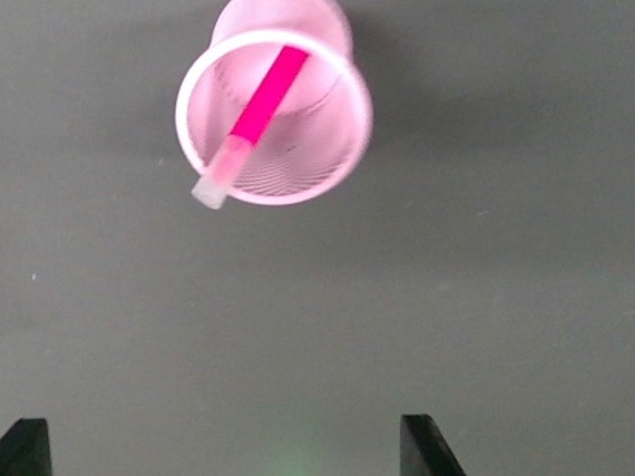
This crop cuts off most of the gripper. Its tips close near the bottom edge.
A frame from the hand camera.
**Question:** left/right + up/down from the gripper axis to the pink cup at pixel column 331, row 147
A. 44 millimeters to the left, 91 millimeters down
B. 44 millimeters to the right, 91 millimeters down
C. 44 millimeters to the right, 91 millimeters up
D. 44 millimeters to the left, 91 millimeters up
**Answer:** C

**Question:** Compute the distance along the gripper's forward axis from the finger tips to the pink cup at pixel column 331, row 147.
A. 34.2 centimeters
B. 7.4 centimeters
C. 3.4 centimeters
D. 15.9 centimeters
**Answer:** D

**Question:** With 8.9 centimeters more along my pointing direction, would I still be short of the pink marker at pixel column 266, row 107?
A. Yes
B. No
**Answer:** A

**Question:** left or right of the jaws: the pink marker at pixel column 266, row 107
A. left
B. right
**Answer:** B

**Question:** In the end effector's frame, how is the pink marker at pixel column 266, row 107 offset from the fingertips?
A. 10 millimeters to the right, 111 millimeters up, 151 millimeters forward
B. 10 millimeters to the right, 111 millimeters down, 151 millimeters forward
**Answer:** A

